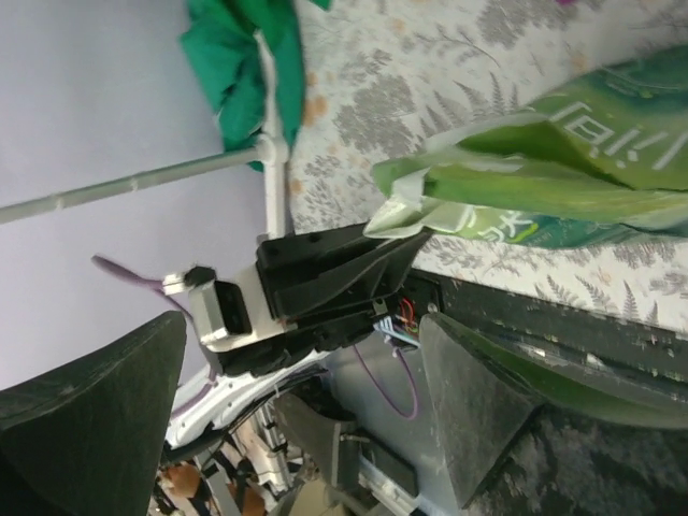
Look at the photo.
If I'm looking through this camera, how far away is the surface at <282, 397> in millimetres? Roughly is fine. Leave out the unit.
1026
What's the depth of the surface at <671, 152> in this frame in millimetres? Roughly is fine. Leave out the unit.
196
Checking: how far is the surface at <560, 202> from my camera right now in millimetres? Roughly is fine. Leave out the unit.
179
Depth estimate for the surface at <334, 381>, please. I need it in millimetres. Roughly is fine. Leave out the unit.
967
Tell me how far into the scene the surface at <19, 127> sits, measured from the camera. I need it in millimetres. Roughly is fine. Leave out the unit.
629
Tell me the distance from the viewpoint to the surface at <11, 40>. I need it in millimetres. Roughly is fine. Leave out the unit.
607
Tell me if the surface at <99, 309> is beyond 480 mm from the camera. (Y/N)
Y
